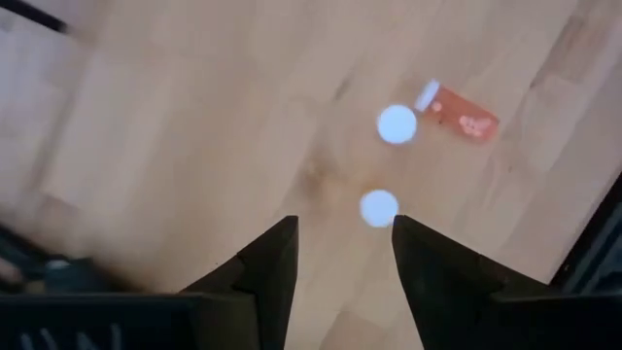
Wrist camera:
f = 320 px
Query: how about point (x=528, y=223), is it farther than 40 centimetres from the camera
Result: No
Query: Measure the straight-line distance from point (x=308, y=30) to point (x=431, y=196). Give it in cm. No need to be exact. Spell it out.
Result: Twenty centimetres
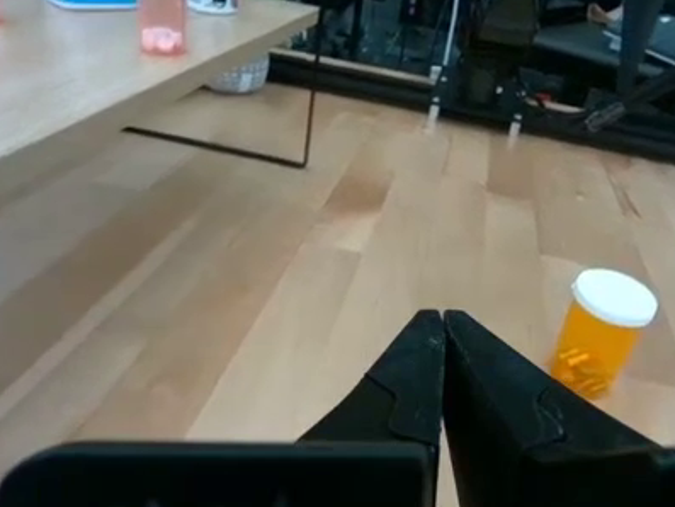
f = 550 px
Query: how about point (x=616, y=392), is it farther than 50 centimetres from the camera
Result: No
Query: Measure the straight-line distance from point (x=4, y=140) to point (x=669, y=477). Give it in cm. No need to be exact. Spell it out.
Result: Twenty-two centimetres
